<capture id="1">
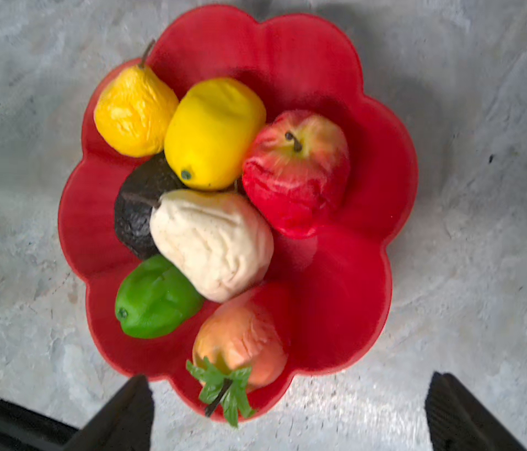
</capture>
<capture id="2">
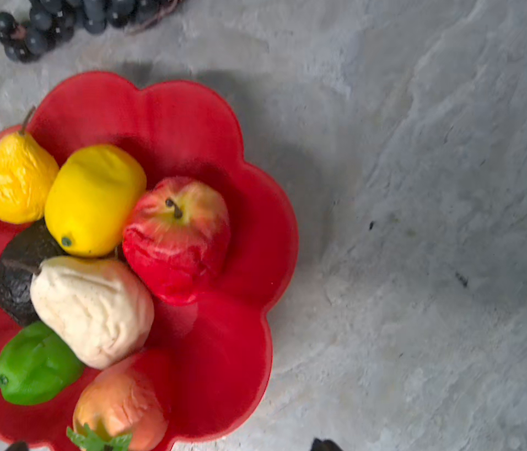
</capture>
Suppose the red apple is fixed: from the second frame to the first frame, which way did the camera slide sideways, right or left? left
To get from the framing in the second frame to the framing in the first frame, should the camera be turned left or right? left
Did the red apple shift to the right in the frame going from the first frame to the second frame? no
